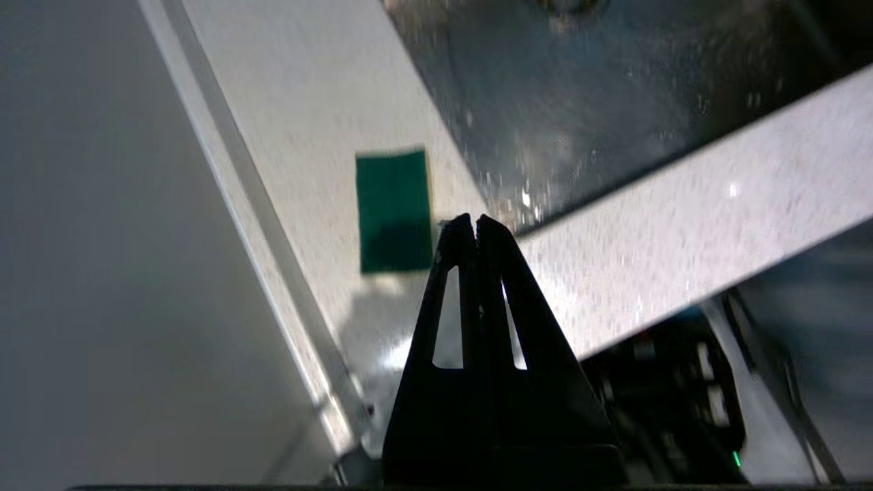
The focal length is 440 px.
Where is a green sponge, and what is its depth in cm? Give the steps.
Position in the image: (393, 207)
Opposite edges: (391, 155), (397, 271)
Apparent size = √((397 − 391)² + (271 − 155)²) = 116 px
Real size ≈ 8.7 cm
Depth = focal length × real size ÷ apparent size = 440 × 8.7 ÷ 116 = 33.0 cm
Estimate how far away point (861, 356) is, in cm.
80.3
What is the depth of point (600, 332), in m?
0.332
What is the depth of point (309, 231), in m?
0.348
